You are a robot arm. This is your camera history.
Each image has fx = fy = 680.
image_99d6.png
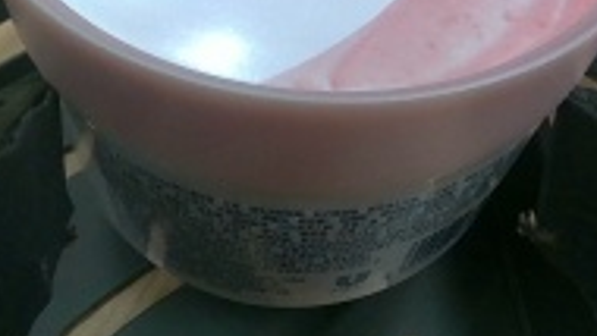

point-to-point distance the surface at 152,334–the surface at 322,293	6.6 centimetres
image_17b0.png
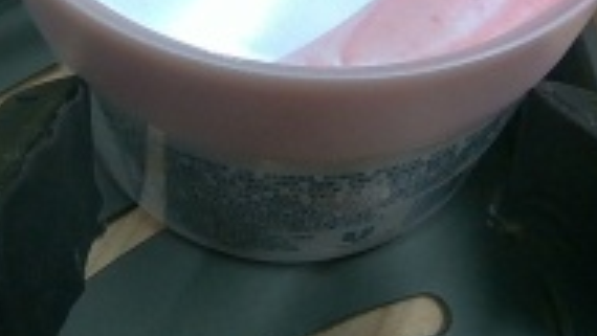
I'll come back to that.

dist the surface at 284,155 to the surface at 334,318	5.5 centimetres
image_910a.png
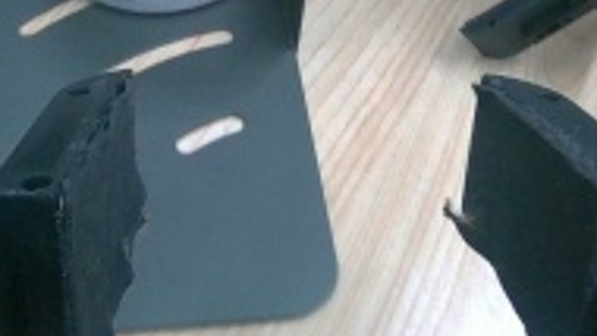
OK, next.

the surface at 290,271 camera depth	21.1 centimetres
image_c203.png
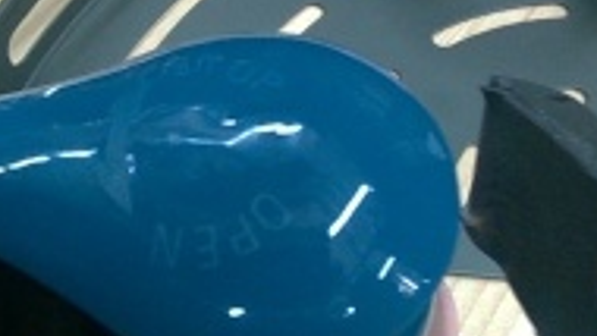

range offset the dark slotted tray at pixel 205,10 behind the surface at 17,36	3.4 centimetres
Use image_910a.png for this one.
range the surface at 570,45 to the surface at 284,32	11.5 centimetres
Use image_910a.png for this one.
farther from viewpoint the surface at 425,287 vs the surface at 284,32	the surface at 284,32
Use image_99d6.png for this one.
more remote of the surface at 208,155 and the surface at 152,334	the surface at 152,334
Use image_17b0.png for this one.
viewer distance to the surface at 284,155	9.0 centimetres
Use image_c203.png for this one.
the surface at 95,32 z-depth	24.7 centimetres
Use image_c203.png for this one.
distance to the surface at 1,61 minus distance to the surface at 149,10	-4.4 centimetres
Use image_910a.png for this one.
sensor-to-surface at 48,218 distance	7.1 centimetres
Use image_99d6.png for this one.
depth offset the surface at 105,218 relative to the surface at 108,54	10.3 centimetres
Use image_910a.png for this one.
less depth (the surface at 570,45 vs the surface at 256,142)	the surface at 256,142
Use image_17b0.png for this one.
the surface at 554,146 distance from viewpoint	9.1 centimetres
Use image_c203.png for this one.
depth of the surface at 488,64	25.1 centimetres
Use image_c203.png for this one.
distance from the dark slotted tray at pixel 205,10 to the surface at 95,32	4.2 centimetres
